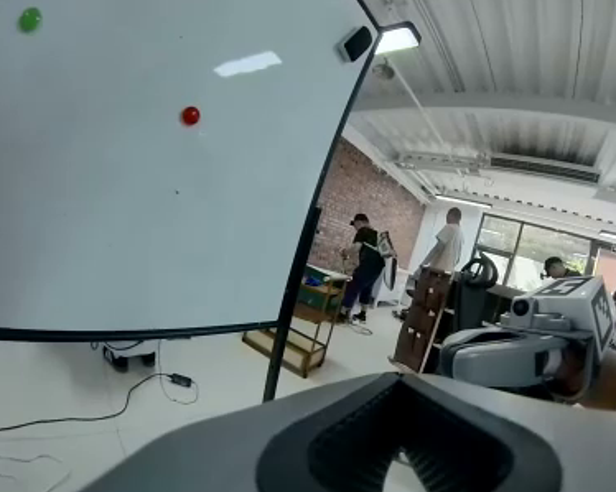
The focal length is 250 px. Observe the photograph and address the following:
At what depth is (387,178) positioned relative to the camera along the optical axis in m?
4.23

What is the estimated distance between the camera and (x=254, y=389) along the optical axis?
1536 mm

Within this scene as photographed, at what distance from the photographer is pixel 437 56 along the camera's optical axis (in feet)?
5.99

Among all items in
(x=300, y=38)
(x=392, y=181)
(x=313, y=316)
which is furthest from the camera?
(x=392, y=181)

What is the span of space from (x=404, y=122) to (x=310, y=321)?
2.95 metres

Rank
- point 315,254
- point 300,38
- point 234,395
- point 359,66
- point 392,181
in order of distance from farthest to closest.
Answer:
point 392,181
point 315,254
point 234,395
point 359,66
point 300,38

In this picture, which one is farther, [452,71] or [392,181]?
[392,181]

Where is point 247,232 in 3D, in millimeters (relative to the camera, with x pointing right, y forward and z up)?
(-125, 540, 27)

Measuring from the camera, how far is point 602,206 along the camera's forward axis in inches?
83.68

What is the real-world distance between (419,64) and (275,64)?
2.48 m

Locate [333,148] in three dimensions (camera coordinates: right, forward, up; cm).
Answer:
(5.8, 63.9, 25.6)

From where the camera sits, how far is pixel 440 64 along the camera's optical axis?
1.90m

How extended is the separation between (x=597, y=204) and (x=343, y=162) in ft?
13.98

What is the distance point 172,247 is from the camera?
442mm

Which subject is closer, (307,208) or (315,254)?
(307,208)

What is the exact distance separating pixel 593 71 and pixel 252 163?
2604 millimetres

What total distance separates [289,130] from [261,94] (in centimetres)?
9.8

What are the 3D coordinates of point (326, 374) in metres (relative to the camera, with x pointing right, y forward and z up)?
(0.104, 1.859, -1.011)

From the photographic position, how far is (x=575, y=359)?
10.8 centimetres

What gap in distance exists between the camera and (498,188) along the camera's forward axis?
3.49 metres

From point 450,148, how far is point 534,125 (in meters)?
1.50

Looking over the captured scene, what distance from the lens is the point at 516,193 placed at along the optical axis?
3329mm

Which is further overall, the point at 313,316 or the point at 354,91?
the point at 313,316
